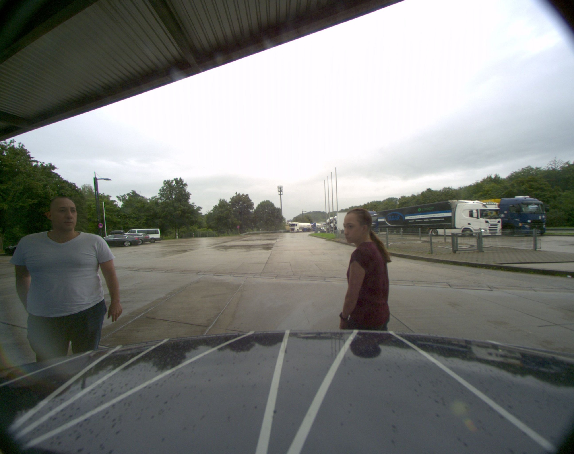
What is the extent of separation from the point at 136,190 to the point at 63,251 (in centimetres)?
9357

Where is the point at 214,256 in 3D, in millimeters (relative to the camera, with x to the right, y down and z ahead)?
(-4480, 1673, 12265)

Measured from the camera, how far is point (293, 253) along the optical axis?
12684 millimetres

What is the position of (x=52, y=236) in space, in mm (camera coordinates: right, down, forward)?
(-1713, 55, 1467)

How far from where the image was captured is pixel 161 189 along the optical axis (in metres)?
42.5

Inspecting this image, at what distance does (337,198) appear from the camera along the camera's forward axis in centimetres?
2902

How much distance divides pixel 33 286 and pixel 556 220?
51240 millimetres

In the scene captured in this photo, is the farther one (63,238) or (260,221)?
(260,221)

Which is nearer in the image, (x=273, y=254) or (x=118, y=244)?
(x=273, y=254)

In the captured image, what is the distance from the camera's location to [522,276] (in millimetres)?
5791

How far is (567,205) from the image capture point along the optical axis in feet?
101

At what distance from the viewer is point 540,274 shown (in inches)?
222

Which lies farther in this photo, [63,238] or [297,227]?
[297,227]

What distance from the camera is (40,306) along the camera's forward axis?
4.74 feet

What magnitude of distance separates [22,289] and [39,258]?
22 centimetres

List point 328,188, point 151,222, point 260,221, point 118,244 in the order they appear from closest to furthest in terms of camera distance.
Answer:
point 118,244, point 328,188, point 151,222, point 260,221

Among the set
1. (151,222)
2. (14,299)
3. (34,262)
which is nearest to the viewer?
(14,299)

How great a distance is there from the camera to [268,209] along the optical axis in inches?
2555

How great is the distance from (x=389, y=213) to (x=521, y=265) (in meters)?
27.5

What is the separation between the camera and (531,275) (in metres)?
5.69

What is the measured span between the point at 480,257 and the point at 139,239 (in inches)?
1167

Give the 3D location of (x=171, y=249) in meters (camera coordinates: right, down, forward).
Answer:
(-10.37, 1.81, 17.91)

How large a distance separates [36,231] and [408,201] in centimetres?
6542
